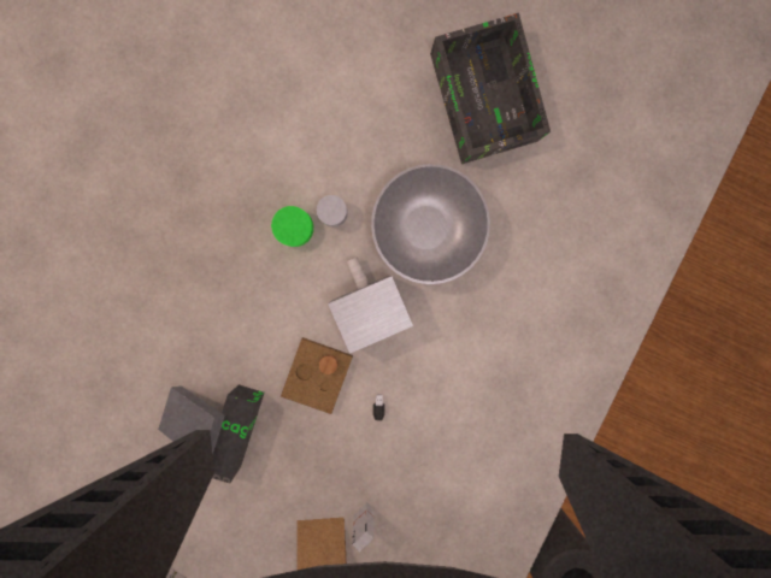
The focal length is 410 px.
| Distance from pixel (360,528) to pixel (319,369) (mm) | 189 |
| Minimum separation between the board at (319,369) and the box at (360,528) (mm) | 124 |
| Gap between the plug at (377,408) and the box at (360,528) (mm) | 108 |
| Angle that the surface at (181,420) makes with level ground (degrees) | 32 |
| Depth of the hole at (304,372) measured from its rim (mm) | 6 |
